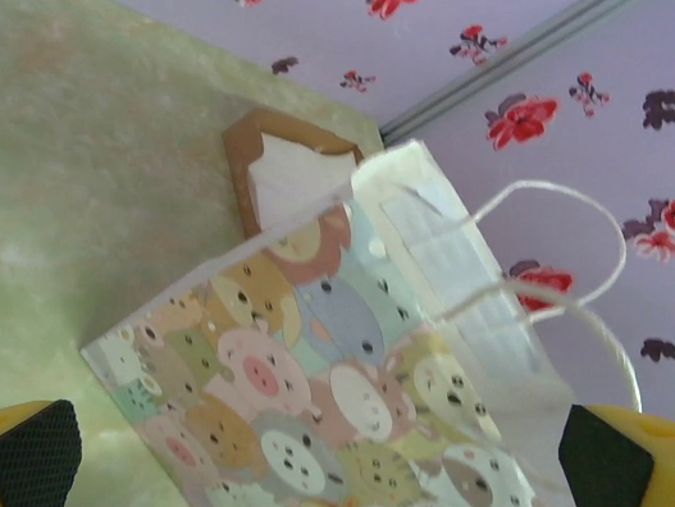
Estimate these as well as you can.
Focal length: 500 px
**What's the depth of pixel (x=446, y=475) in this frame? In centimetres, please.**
Around 26.8 cm.

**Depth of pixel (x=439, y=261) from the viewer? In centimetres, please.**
It's about 31.4 cm away.

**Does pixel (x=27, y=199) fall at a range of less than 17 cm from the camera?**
no

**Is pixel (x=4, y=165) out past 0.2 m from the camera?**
yes

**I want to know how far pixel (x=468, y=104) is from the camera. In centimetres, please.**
Approximately 89.3 cm.

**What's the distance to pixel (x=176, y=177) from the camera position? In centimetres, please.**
It's about 50.7 cm away.

